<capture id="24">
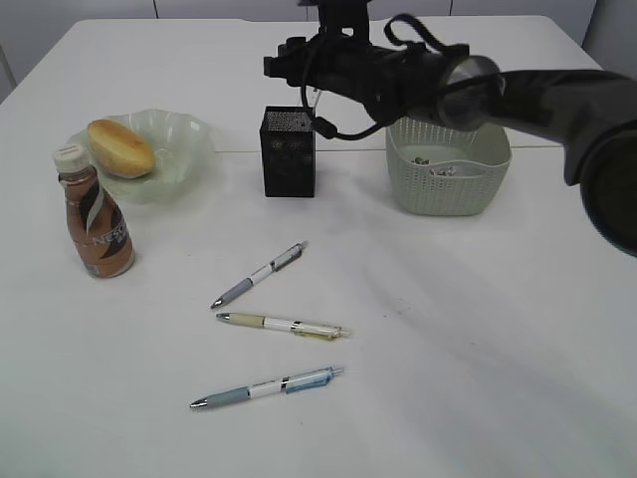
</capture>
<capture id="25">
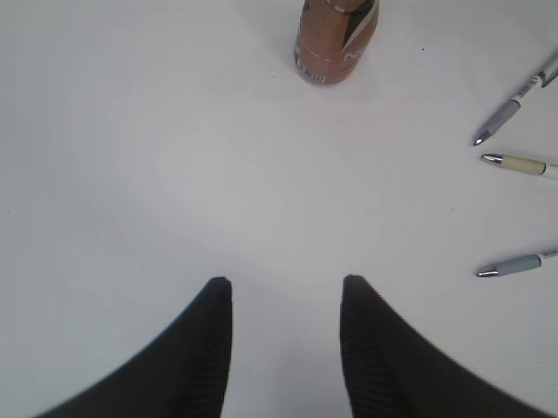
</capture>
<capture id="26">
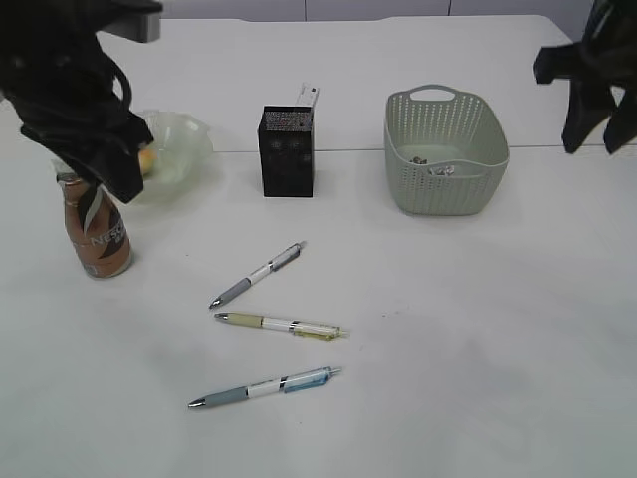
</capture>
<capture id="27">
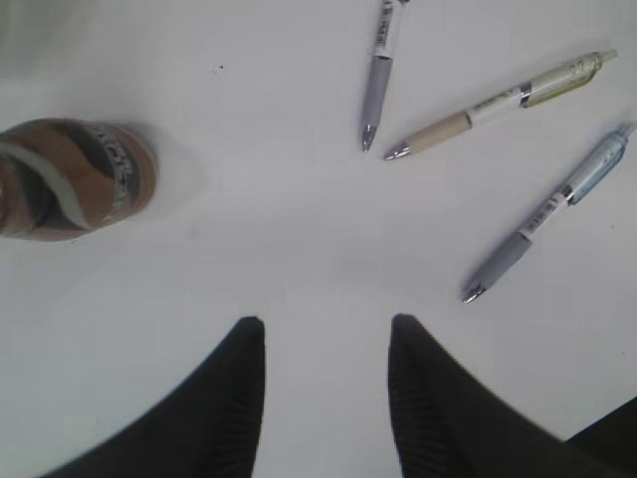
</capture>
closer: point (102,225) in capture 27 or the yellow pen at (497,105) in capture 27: point (102,225) in capture 27
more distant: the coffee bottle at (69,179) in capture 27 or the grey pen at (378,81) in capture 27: the grey pen
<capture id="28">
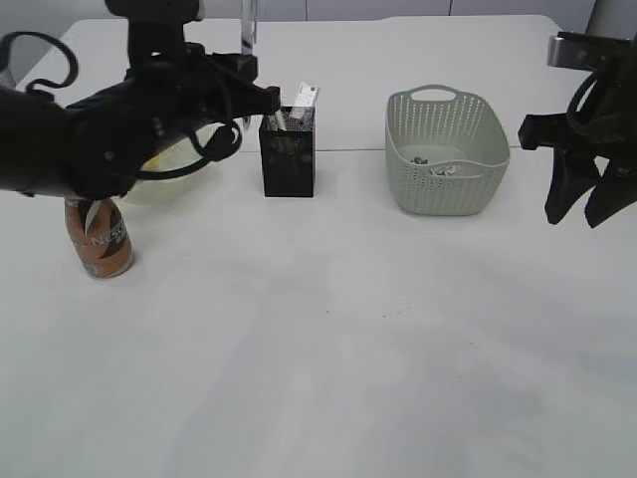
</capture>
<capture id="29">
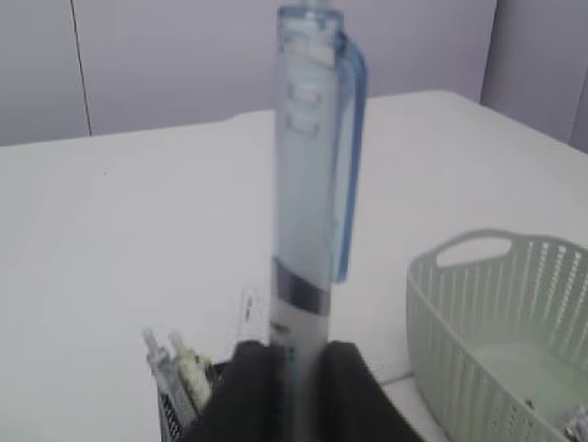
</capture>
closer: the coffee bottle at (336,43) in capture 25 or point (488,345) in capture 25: the coffee bottle at (336,43) in capture 25
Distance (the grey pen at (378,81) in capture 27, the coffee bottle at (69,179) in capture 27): 17.7 centimeters
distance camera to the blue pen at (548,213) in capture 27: 30.3 centimeters
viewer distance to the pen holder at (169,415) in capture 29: 29.8 centimeters
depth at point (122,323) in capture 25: 35.8 centimeters
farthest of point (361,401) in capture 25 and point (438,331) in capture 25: point (438,331) in capture 25
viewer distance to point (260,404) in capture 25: 35.6 centimeters
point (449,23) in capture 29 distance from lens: 116.7 centimeters
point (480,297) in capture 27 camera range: 32.1 centimeters
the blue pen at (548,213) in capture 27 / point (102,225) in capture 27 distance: 25.6 centimeters
